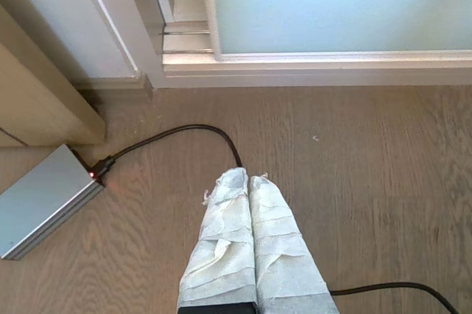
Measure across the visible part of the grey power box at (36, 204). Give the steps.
Real size ≈ 11.4 cm
Edges: (17, 181), (56, 227)
Apparent size = √((56 − 17)² + (227 − 181)²) = 60 px
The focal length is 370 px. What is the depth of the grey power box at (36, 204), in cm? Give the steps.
Depth = focal length × real size ÷ apparent size = 370 × 11.4 ÷ 60 = 70.3 cm
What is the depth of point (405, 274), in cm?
64.3
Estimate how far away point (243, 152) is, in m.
0.720
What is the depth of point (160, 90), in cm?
76.6
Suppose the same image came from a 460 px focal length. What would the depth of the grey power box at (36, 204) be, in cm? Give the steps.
Depth = focal length × real size ÷ apparent size = 460 × 11.4 ÷ 60 = 87.4 cm
